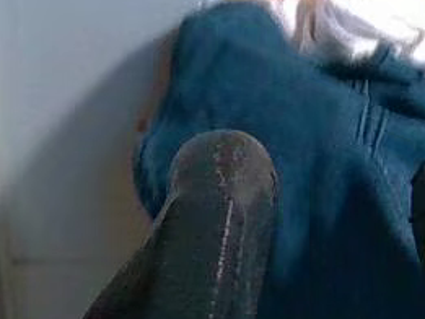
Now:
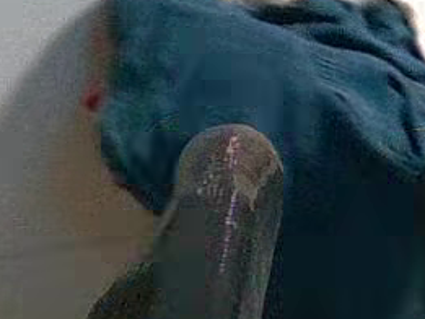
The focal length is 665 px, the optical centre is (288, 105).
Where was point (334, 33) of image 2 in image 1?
[398, 96]
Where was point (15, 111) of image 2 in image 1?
[77, 123]
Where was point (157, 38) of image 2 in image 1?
[211, 75]
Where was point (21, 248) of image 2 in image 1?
[66, 256]
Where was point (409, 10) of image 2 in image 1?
out of view
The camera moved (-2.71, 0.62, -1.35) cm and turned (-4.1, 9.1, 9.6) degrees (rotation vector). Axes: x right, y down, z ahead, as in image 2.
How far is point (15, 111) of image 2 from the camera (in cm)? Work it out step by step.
Match in image 1: (77, 123)
Lens distortion: small
With the camera's turn undone = (77, 123) rotated by (4.1, -9.1, -9.6) degrees = (-43, 122)
Disparity in x = -43 - 15 = -58 px
Pixels from centre = -43 - 288 = -331 px
Depth = (focal length * move right - pixels from centre * move ahead) / disparity = (665 * (-2.71) - (-331) * (-1.35)) / (-58) = (-1802.15 - 446.85) / (-58) = -2249 / (-58) = 38.8 cm
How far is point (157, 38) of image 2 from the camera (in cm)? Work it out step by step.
Match in image 1: (211, 75)
Lens distortion: small
With the camera's turn undone = (211, 75) rotated by (4.1, -9.1, -9.6) degrees = (93, 48)
Disparity in x = 93 - 157 = -64 px
Pixels from centre = 93 - 288 = -195 px
Depth = (focal length * move right - pixels from centre * move ahead) / disparity = (665 * (-2.71) - (-195) * (-1.35)) / (-64) = (-1802.15 - 263.25) / (-64) = -2065.4 / (-64) = 32.3 cm
